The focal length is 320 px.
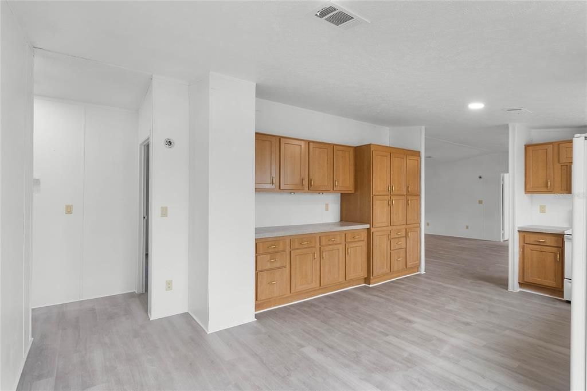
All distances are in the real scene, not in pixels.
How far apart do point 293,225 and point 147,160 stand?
2.17m

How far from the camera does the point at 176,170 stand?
11.5 feet

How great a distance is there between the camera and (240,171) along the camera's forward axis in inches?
132

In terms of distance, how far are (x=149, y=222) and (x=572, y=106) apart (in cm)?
530

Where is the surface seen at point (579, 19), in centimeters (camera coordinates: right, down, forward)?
(184, -113, 205)

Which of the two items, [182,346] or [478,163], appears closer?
[182,346]

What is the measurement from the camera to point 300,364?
2551mm

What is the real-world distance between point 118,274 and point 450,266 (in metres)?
5.58

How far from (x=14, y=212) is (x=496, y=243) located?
9946 millimetres

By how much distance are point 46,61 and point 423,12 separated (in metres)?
3.16

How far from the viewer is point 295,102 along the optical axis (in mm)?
4203

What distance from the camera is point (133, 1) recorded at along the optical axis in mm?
1958

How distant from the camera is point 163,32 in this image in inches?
92.6

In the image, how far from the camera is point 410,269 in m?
5.38

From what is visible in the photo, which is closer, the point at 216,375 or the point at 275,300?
the point at 216,375

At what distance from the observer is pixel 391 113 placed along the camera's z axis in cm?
469

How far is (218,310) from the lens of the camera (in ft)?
10.4

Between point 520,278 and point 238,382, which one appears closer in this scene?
point 238,382

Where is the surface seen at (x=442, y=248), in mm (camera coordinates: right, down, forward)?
(3740, 1333, 8008)

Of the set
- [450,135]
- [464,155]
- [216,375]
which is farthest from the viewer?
[464,155]

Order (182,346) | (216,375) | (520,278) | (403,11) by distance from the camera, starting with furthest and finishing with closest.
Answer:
(520,278) → (182,346) → (216,375) → (403,11)

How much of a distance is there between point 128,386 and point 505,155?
397 inches

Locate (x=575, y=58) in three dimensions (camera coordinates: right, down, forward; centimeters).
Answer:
(234, -113, 264)
